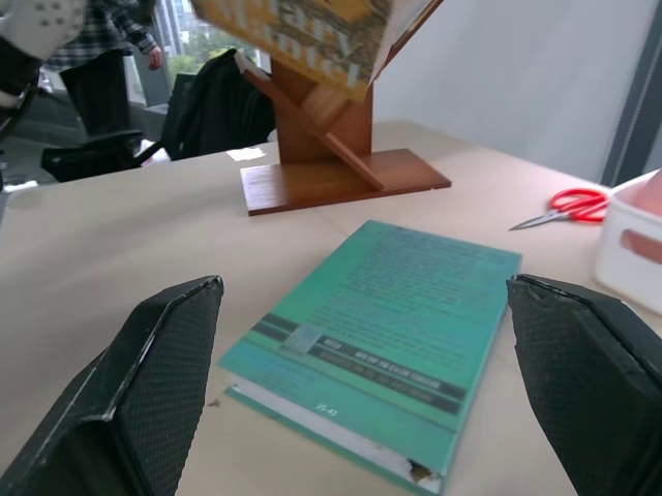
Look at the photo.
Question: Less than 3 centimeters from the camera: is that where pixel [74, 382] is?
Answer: No.

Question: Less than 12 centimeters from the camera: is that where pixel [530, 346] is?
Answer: Yes.

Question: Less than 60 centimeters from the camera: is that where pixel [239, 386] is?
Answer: Yes.

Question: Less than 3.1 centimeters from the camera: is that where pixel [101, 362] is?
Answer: No.

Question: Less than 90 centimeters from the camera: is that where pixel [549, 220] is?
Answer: Yes.

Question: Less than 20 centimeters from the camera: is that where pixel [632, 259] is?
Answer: No.

